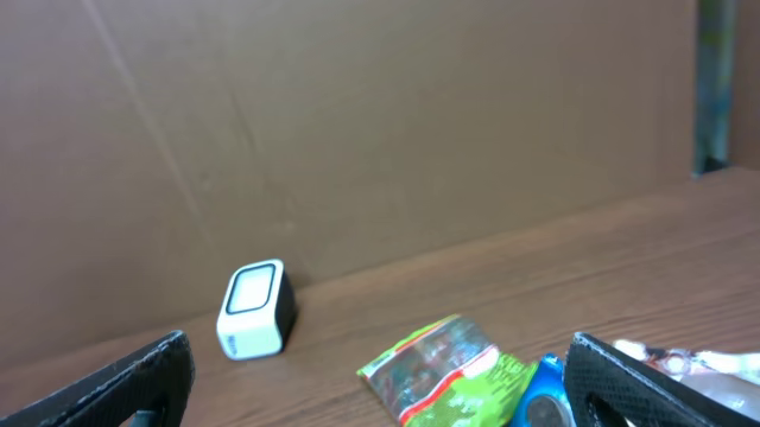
(1) What's the sideways correction so the jaws line up with the pale green packet?
Solution: Right 65 mm.
(2) How far forward, along the gripper's axis, is the pale green packet from the tips of the jaws?
Solution: 202 mm.
(3) Which way, up or down in its own camera frame, should the end effector shift to point directly at the pale green packet?
Solution: Down.
